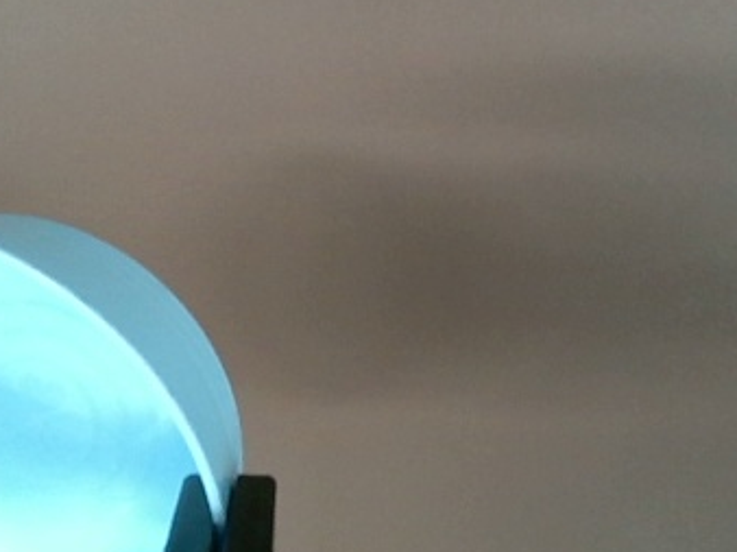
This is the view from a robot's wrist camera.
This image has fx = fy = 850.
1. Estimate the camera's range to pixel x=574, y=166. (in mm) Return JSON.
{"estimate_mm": 396}
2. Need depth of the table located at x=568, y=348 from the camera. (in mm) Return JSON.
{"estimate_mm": 428}
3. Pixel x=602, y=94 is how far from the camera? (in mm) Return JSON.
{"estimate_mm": 385}
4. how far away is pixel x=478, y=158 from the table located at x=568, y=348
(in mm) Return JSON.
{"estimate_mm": 107}
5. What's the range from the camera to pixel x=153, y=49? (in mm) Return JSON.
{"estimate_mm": 370}
